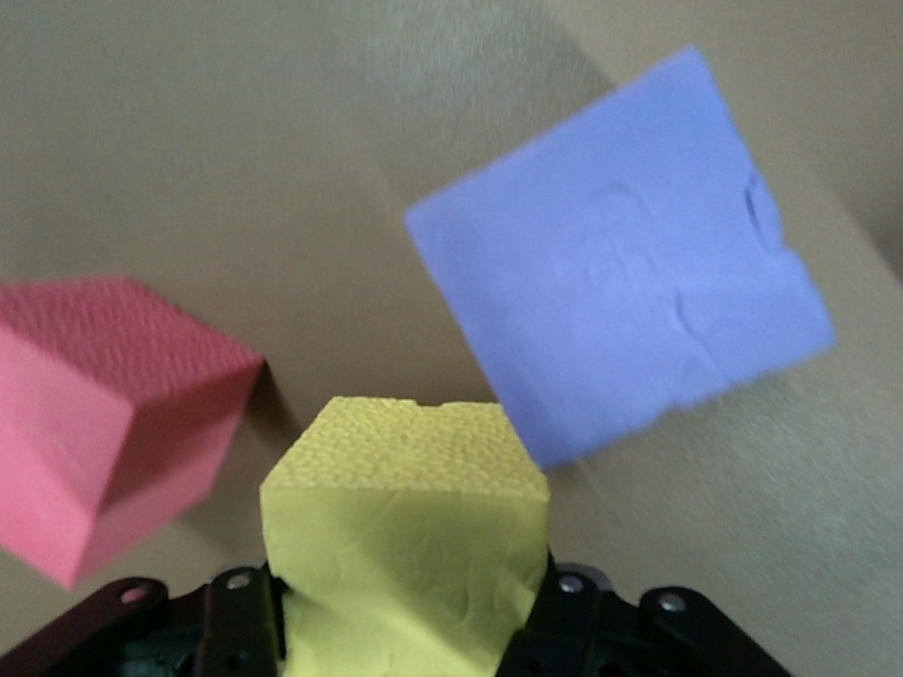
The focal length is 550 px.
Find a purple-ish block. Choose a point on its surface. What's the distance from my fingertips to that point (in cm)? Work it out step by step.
Where the fingertips would meet: at (421, 551), depth ≈ 16.4 cm
Purple-ish block: at (613, 268), depth ≈ 10.3 cm
Forward = object depth − fingertip depth = 10.3 − 16.4 = -6.1 cm
Right of the fingertips ≈ 4.0 cm
Down from the fingertips ≈ -7.7 cm
Total distance = √(forward² + right² + down²) = √((-6.1)² + 4.0² + (-7.7)²) = 10.6 cm
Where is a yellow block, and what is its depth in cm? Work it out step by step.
Location: (405, 511)
Edge pixels: (264, 537), (546, 537)
Size in pixels = 546 − 264 = 282 px
Real size ≈ 5.9 cm
Distance = focal length × real size / size in pixels = 550 × 5.9 / 282 = 11.5 cm
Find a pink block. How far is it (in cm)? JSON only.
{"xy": [123, 394], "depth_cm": 13.1}
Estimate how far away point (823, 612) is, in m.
0.163
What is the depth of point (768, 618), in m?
0.167
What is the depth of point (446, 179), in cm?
16.2
